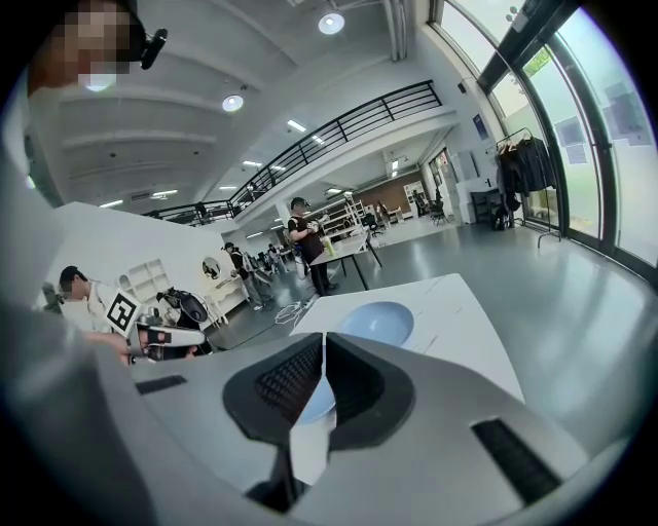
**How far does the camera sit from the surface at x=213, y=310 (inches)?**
It's 118.1 inches away.

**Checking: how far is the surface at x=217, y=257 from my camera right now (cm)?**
About 352.3 centimeters from the camera.

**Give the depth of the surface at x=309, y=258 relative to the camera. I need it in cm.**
The depth is 232.9 centimeters.

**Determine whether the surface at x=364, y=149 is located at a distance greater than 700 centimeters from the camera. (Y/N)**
N

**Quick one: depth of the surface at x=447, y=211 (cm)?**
441.5 centimeters from the camera.

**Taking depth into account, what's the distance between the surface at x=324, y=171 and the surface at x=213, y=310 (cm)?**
It's about 436.2 centimeters.

